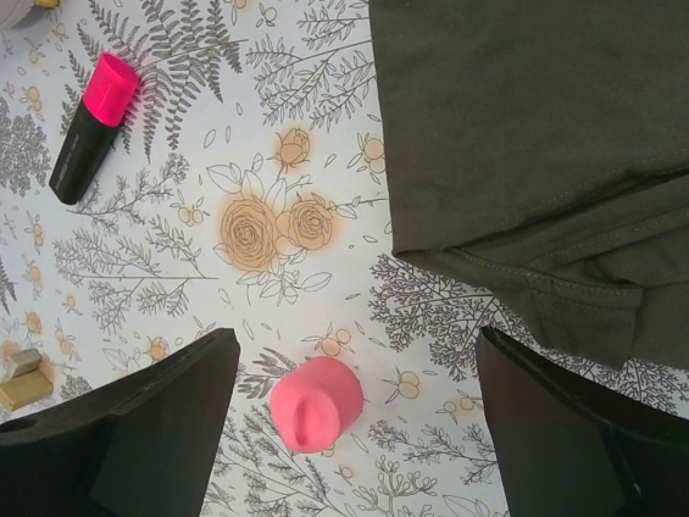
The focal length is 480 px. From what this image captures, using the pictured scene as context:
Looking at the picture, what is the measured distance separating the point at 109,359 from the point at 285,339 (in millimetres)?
163

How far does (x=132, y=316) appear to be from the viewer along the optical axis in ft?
1.085

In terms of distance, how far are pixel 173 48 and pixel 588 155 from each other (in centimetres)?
22.3

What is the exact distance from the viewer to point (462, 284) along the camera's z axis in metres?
0.219

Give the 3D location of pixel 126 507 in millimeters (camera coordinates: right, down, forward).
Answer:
(-37, 43, 80)

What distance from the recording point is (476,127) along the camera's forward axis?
0.186 metres

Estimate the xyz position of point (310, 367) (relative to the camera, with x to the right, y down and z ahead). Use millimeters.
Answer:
(-18, 57, 250)

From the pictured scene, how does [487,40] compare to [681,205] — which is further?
[487,40]

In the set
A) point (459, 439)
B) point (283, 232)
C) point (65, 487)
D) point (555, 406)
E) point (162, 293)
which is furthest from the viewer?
point (162, 293)

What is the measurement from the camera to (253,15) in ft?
0.801

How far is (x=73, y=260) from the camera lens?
34.8 centimetres

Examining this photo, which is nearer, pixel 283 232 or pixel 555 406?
pixel 555 406

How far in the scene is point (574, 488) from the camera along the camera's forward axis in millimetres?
79

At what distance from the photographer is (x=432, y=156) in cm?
19.5

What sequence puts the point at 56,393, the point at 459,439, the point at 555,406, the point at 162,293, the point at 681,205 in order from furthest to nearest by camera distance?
1. the point at 56,393
2. the point at 162,293
3. the point at 459,439
4. the point at 681,205
5. the point at 555,406

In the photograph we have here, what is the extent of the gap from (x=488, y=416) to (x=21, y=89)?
0.371m

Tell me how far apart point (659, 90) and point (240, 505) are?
325 millimetres

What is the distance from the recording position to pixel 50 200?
0.348 metres

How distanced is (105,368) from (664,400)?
1.157 feet

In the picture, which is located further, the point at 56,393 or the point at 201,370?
the point at 56,393

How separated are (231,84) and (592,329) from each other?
0.210m

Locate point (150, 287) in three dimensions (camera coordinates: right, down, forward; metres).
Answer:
(-0.127, 0.019, 0.317)

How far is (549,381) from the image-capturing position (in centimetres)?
9.6
